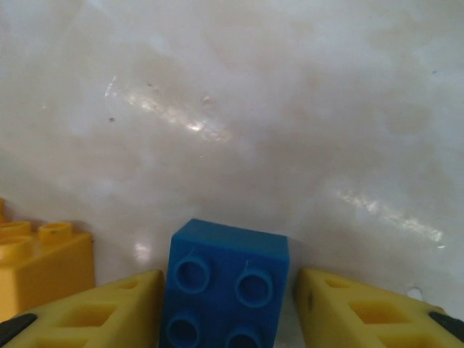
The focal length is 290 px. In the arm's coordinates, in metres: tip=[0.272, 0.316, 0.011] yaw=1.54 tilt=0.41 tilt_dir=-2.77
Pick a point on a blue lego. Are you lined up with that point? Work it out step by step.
Blue lego: at (228, 271)
Where the gripper would land: (234, 284)
Gap right in the image ≈ 0.001 m
Gap up in the image ≈ 0.011 m
Image right, in the arm's axes = (cos(yaw), sin(yaw)) = (cos(1.54), sin(1.54)) = (0.031, 1.000)
Image up, in the arm's axes = (-sin(yaw), cos(yaw)) = (-1.000, 0.031)
Move = gap right · image right + gap up · image up = 0.001 · (0.031, 1.000) + 0.011 · (-1.000, 0.031) = (-0.011, 0.001) m
New position = tip + move = (0.272, 0.316) + (-0.011, 0.001) = (0.261, 0.317) m
Distance to move = √((-0.011)² + 0.001²) = 0.011 m
Lined up (within 0.02 m)? 0.011 < 0.02, so yes
